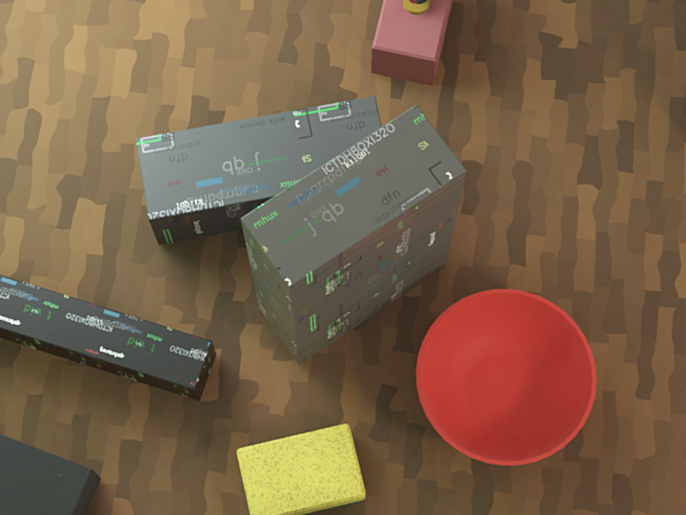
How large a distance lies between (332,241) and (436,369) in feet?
0.737

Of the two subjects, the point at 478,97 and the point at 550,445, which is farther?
the point at 478,97

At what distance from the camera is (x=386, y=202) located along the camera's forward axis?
1.027 metres

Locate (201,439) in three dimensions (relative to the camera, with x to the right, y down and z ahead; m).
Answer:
(-0.110, 0.143, 1.210)

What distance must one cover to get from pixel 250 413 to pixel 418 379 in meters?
0.141

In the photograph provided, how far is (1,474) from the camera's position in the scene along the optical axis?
115.6 centimetres

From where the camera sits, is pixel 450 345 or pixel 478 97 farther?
pixel 478 97

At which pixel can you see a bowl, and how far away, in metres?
[506,377], 1.221 metres

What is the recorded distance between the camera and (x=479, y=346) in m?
1.226

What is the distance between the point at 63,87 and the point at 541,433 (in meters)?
0.489

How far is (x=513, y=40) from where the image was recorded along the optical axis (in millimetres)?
1309

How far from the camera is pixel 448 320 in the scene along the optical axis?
3.925ft

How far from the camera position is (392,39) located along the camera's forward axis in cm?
125.1

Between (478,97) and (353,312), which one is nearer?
(353,312)

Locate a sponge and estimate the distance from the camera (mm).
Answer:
(302, 473), 1176 mm

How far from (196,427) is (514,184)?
326mm

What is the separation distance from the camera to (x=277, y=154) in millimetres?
1209

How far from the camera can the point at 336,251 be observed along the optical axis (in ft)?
3.336

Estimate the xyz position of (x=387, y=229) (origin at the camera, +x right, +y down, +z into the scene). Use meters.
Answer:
(0.030, -0.019, 1.038)
